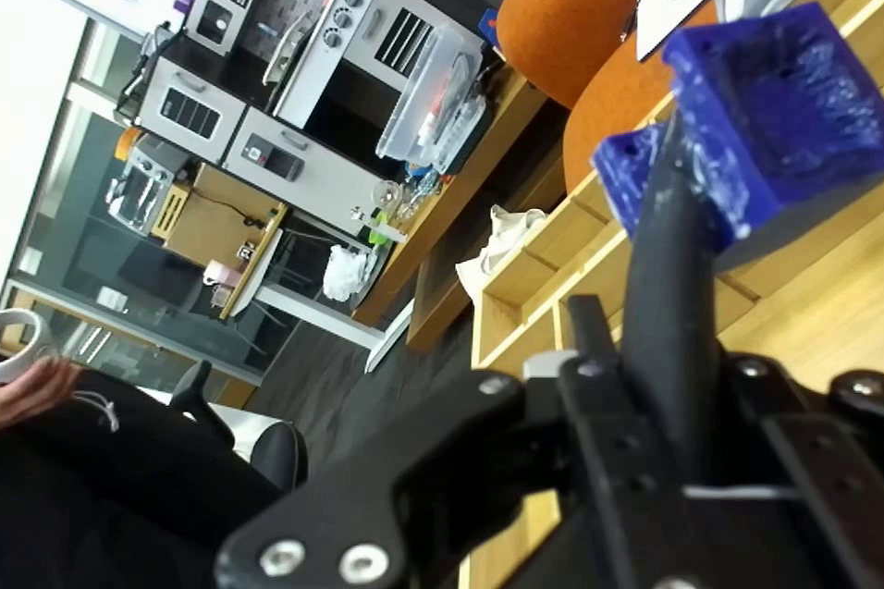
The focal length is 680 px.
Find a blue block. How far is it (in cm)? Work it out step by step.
Pixel: (798, 139)
Edge pixels: (693, 163), (855, 56)
Size in pixels = √((855 − 693)² + (163 − 56)²) = 194 px
Real size ≈ 4.3 cm
Depth = focal length × real size ÷ size in pixels = 680 × 4.3 ÷ 194 = 15.1 cm
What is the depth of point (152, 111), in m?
1.83
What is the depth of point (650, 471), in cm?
9.1
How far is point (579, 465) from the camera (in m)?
0.10
